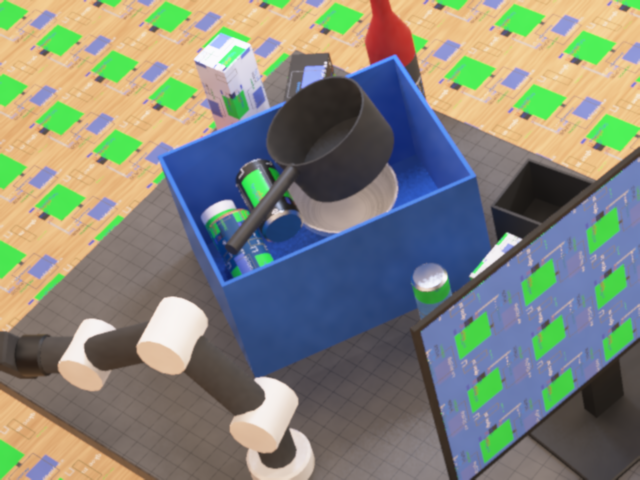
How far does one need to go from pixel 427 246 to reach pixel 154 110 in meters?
1.819

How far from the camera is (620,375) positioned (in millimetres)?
2784

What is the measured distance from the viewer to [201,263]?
3.090 metres

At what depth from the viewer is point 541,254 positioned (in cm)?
247.7

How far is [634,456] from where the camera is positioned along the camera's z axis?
108.18 inches

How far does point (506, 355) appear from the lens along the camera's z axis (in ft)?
8.347

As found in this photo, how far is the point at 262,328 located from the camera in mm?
2912

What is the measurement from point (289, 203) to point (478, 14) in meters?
1.791

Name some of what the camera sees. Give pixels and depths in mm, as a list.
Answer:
- can [254,191]: 2976 mm

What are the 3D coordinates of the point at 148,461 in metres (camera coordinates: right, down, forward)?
(-0.252, 0.326, 2.921)

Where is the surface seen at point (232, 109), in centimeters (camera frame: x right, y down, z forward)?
(-14.2, -21.2, 321.9)

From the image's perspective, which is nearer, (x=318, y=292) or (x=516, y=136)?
(x=318, y=292)

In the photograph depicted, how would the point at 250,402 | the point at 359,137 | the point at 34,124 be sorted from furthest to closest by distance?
the point at 34,124
the point at 359,137
the point at 250,402

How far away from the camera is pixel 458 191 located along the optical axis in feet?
9.425

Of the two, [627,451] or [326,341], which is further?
[326,341]

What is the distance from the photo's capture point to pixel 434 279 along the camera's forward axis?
286.6cm

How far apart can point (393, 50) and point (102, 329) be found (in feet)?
2.131

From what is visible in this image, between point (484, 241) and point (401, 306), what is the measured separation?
0.160 meters
